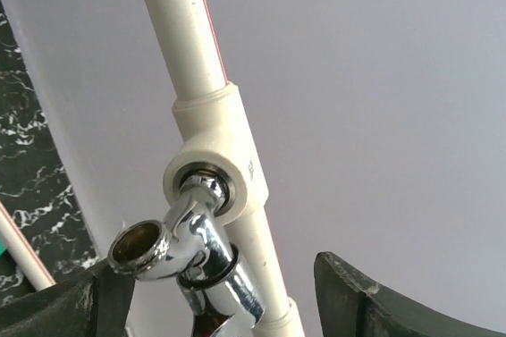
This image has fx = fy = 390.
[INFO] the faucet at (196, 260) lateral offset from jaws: left by 1 cm
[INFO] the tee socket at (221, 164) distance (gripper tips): 4 cm
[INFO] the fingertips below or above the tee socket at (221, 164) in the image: below
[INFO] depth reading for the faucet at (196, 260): 14 cm
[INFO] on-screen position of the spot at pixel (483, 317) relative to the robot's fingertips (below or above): below
